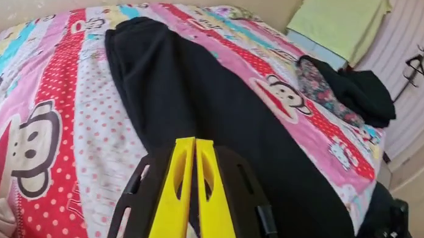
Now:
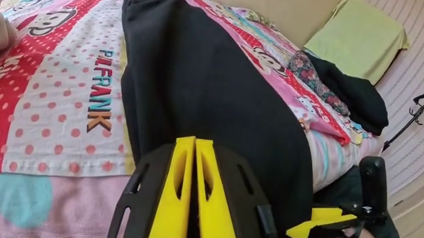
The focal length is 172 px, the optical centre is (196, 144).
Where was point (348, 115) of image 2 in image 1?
[363, 124]
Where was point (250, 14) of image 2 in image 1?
[232, 12]
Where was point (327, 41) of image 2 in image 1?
[310, 18]
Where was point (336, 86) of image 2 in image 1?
[353, 103]
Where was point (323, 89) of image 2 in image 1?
[341, 108]
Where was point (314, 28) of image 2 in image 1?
[294, 6]
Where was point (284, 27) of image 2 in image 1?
[265, 13]
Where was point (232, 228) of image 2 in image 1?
on the gripper
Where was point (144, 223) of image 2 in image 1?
on the gripper
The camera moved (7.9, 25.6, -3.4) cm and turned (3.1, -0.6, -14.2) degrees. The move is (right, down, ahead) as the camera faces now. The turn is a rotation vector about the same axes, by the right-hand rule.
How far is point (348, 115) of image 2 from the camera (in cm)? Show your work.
In image 1: (363, 124)
Lens distortion: too large to triangulate
Depth by eye ≈ 57.4 cm
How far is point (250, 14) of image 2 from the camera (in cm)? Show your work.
In image 1: (232, 12)
Lens distortion: too large to triangulate
Depth by eye ≈ 128.9 cm
